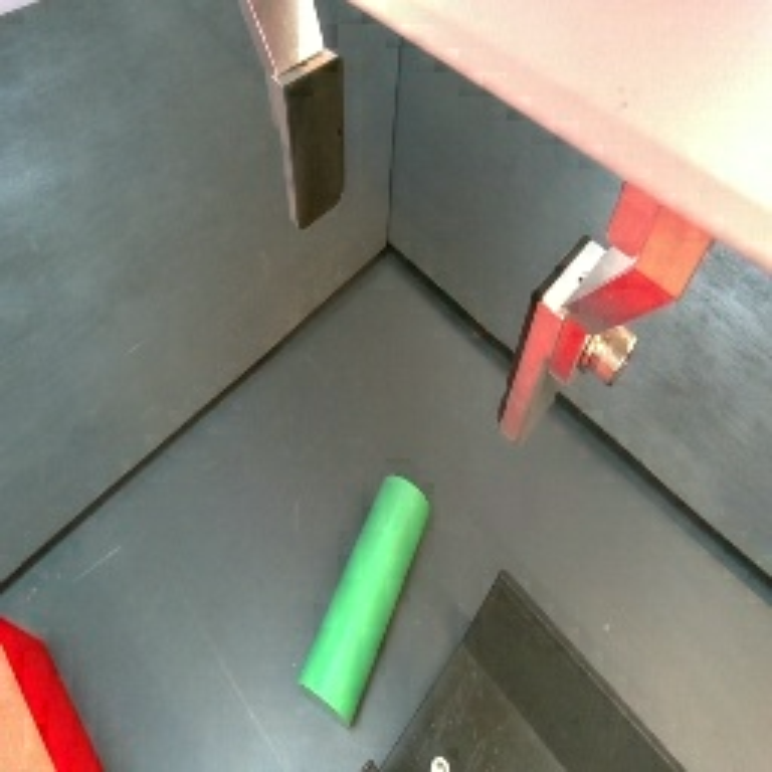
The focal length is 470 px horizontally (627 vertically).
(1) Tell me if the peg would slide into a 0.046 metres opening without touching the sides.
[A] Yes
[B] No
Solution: [A] Yes
